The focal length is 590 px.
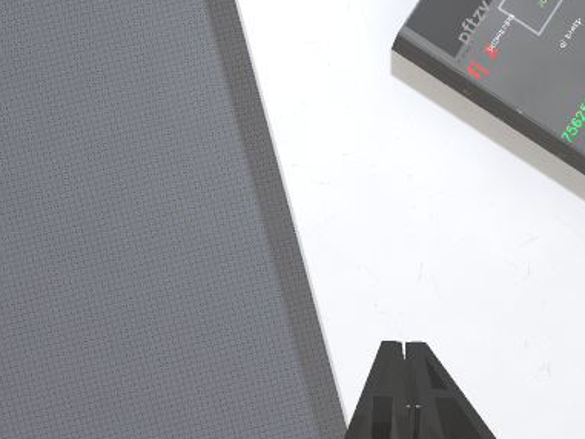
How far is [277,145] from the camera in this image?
32.1cm

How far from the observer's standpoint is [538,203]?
0.313 metres

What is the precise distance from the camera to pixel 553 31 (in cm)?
27.4

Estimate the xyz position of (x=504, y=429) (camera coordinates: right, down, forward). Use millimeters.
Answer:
(116, 114, 321)

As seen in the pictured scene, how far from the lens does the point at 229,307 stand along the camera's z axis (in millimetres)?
984

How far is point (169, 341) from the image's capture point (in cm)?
99.4

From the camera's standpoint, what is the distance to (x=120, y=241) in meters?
0.990

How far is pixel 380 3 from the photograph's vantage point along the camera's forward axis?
312 millimetres

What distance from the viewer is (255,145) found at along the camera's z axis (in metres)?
0.965

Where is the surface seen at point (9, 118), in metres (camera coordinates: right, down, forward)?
(-0.458, -0.166, 0.991)

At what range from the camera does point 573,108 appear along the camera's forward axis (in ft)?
0.904
